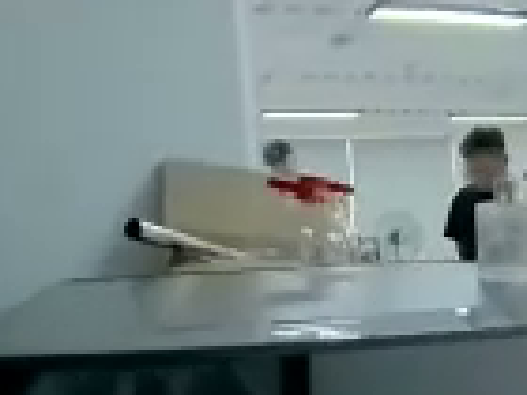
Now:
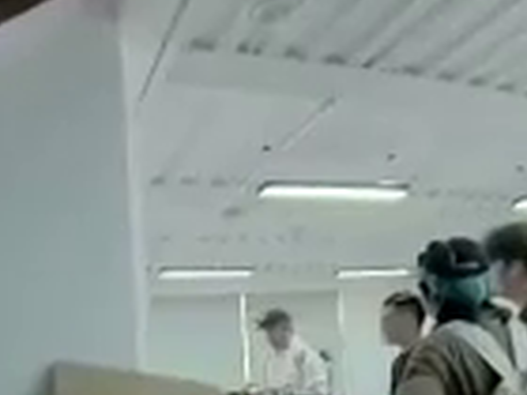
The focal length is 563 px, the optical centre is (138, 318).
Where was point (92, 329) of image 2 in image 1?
[200, 129]
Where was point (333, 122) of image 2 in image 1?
out of view
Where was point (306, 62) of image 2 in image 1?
out of view
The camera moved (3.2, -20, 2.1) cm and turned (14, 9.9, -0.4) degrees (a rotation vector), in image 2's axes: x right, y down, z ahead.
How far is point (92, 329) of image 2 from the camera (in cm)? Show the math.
Match in image 1: (200, 129)
Lens distortion: too large to triangulate
Estimated depth ≈ 172.6 cm
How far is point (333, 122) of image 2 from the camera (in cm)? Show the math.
Match in image 1: out of view, so can't triangulate
Estimated depth ≈ 323.0 cm
